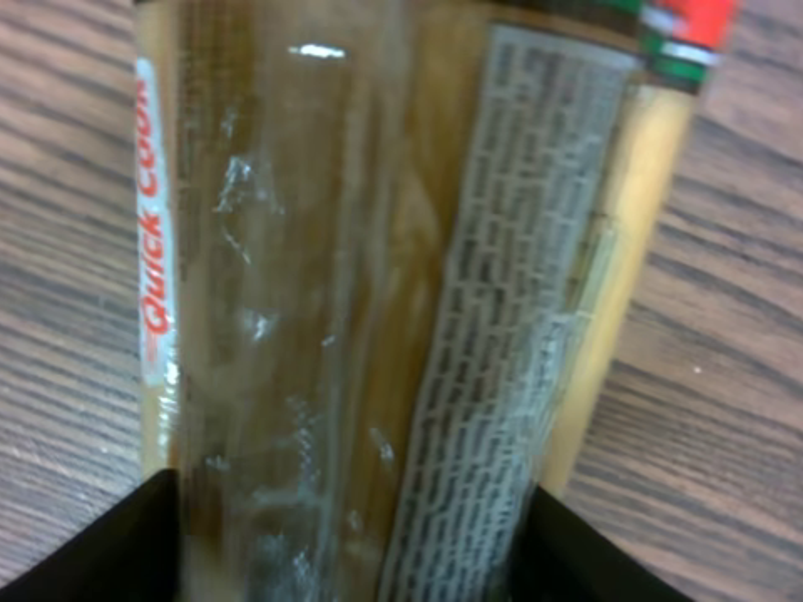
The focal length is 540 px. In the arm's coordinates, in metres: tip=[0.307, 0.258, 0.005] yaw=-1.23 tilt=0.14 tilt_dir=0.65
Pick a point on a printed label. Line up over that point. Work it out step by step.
Printed label: at (148, 151)
Where the gripper would land: (348, 454)
Offset right in the picture ≈ -0.034 m
Offset up in the picture ≈ 0.059 m
Picture right, in the arm's axes = (cos(yaw), sin(yaw)) = (cos(-1.23), sin(-1.23)) = (0.334, -0.942)
Picture up, in the arm's axes = (-sin(yaw), cos(yaw)) = (0.942, 0.334)
Move = offset right * picture right + offset up * picture up = -0.034 * (0.334, -0.942) + 0.059 * (0.942, 0.334) = (0.044, 0.052) m
Goal = tip + move = (0.307, 0.258) + (0.044, 0.052) = (0.351, 0.310) m
Length of the move = sqrt(0.044^2 + 0.052^2) = 0.068 m
Lined up before the move (within 0.02 m)? 0.068 >= 0.02, so no
